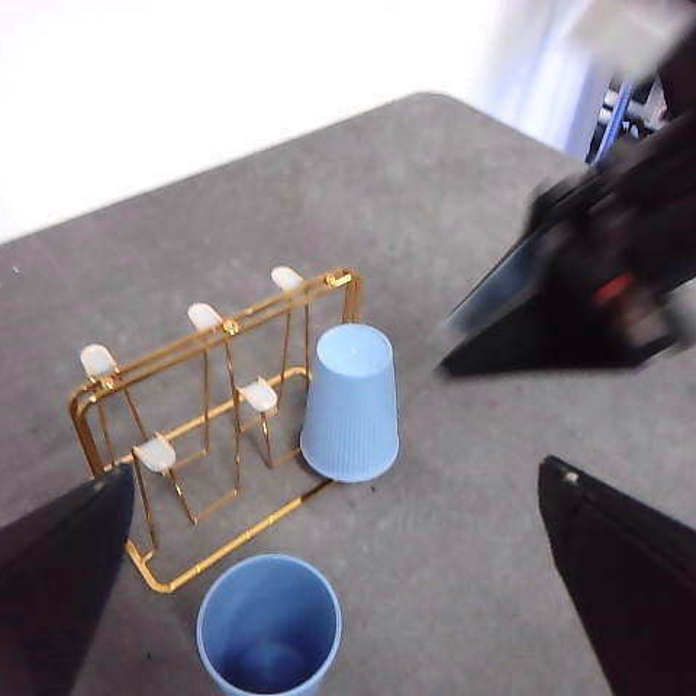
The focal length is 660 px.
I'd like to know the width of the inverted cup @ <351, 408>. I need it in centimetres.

Best guess: 7.1 cm.

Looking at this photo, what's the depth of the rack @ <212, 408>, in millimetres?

It's 634 mm away.

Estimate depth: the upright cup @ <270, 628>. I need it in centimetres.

Close to 46.2 cm.

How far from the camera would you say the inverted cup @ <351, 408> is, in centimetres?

It's roughly 49.1 cm from the lens.

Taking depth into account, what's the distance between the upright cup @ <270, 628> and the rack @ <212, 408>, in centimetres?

Roughly 23.3 cm in a straight line.

